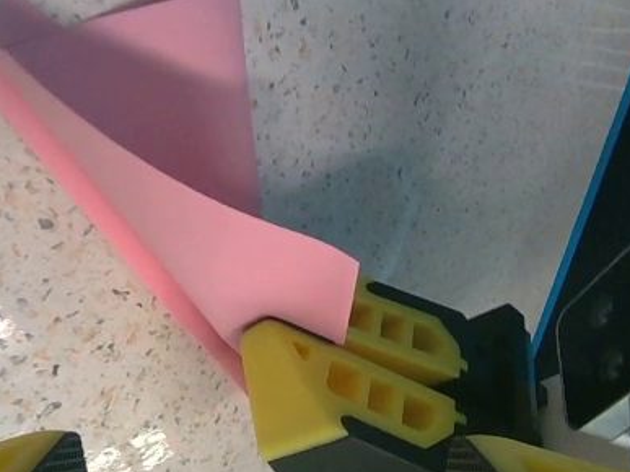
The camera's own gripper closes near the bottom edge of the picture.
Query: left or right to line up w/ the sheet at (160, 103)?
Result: left
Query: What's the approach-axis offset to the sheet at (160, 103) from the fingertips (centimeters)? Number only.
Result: 9.2
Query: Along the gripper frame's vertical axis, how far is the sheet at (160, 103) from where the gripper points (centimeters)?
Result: 2.8 up
